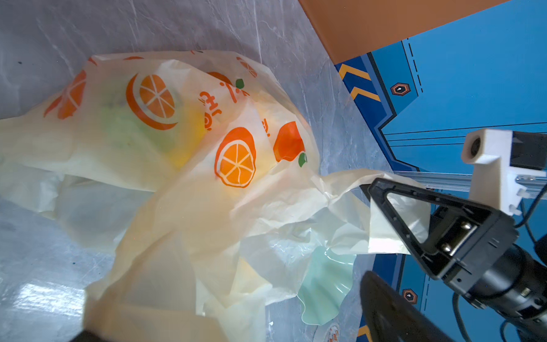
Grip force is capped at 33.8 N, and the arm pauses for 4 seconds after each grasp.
The surface at column 350, row 103 vs the surface at column 222, row 47: how much deeper into the scene is the first? I need it in centimetres. Leave out the unit.

29.0

How far back from the lens is the pale green wavy dish at column 325, row 282? I need it in centimetres. Leave out the unit.

52.5

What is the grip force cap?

33.8 N.

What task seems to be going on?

Handling a plastic bag with a gripper.

What's the distance from my viewpoint to the surface at column 86, row 326? I need it in centimetres. Leave out the unit.

6.1

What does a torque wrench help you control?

It helps you control how tightly a bolt or nut is turned.

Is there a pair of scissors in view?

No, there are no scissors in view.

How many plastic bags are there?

One plastic bag.

How much more depth does the surface at column 448, row 171 have than the surface at column 280, row 13? I need it in centimetres. Leave out the unit.

39.8

